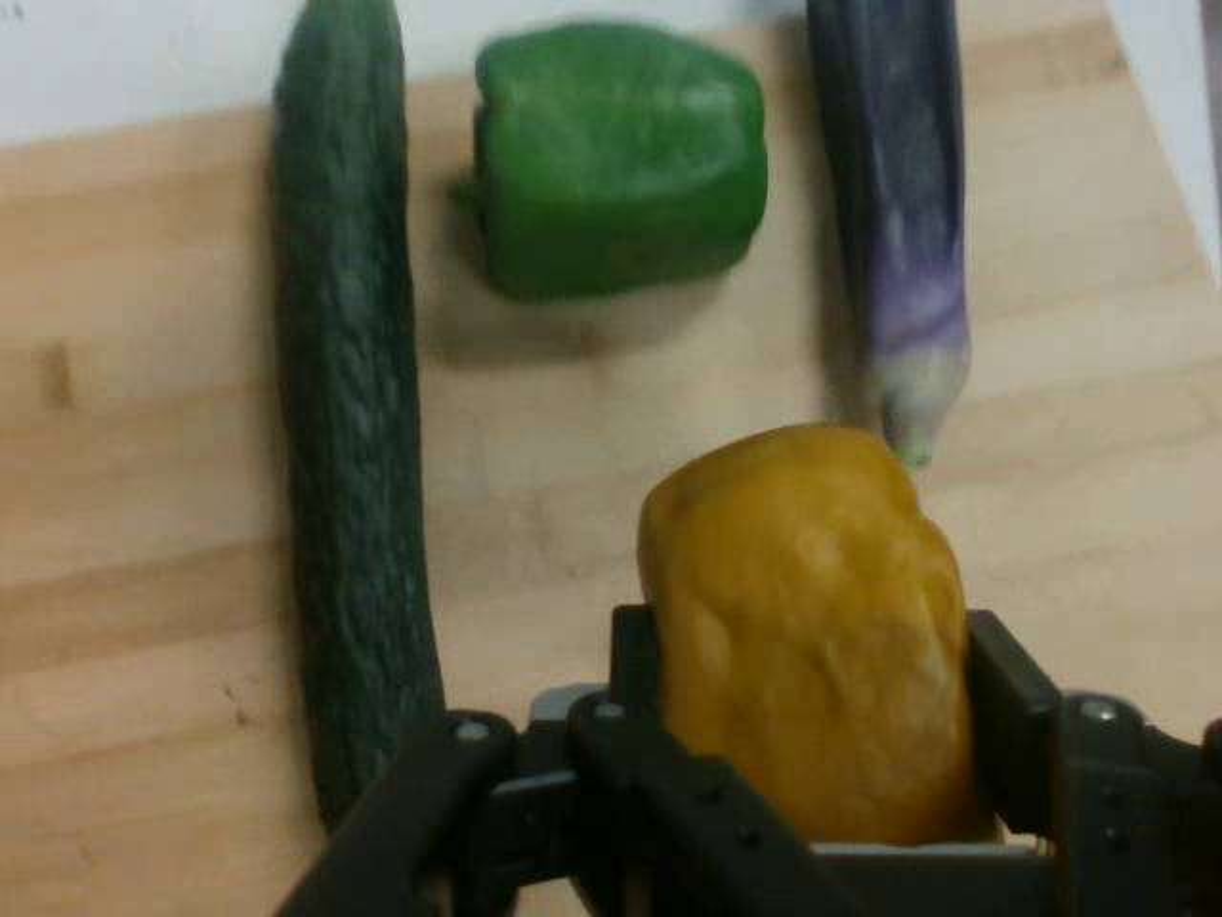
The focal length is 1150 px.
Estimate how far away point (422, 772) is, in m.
0.123
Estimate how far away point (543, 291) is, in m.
0.318
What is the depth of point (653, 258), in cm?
30.6
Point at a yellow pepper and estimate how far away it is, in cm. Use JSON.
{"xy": [799, 581], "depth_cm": 15.7}
